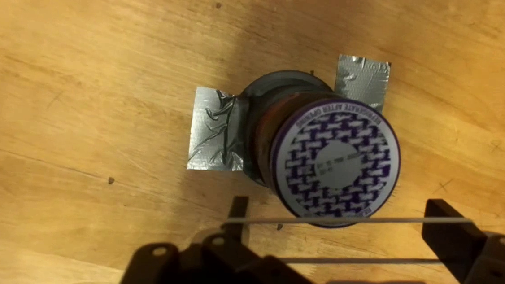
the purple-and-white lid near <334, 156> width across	6.4 cm
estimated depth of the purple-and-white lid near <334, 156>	15.7 cm
